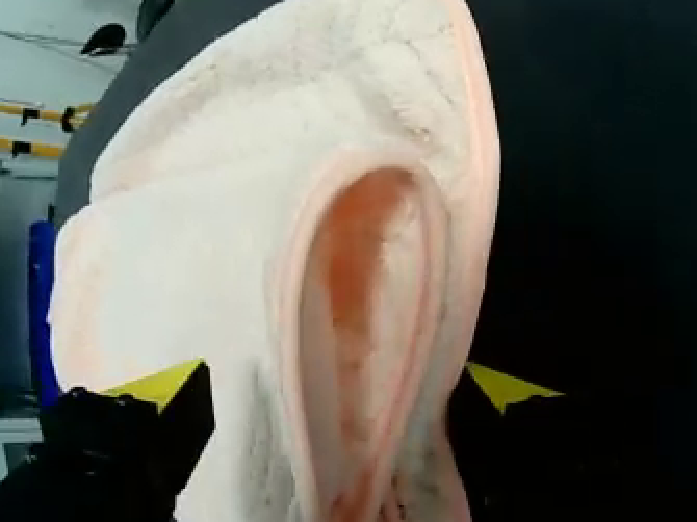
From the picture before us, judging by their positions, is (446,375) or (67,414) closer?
(67,414)

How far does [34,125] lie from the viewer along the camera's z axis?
1.588 metres

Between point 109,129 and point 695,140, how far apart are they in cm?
46.8

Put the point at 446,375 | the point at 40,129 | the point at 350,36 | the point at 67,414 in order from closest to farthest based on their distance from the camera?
1. the point at 67,414
2. the point at 446,375
3. the point at 350,36
4. the point at 40,129

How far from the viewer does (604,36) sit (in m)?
0.086

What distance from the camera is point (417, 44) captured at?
0.111m

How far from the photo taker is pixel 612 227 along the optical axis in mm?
89

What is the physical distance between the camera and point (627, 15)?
8.0cm

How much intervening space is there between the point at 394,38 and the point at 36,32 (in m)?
2.385

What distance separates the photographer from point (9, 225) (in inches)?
59.43

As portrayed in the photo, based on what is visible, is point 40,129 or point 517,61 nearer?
point 517,61

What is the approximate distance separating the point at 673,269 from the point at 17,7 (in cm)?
255.1

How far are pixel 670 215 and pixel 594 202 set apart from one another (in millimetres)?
20

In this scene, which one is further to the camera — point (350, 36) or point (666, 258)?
point (350, 36)

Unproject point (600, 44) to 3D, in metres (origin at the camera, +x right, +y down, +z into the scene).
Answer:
(0.064, -0.052, 0.087)

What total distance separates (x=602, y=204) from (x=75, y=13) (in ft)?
8.223

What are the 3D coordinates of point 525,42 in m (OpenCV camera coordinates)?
(0.049, -0.058, 0.102)

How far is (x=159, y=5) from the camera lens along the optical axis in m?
1.226

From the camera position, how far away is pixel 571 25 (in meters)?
0.092

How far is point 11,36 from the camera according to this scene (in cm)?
146.2

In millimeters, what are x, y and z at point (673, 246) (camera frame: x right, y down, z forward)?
(72, -1, 78)

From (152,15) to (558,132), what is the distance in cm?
151.7

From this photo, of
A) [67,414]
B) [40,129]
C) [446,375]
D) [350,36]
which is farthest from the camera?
[40,129]
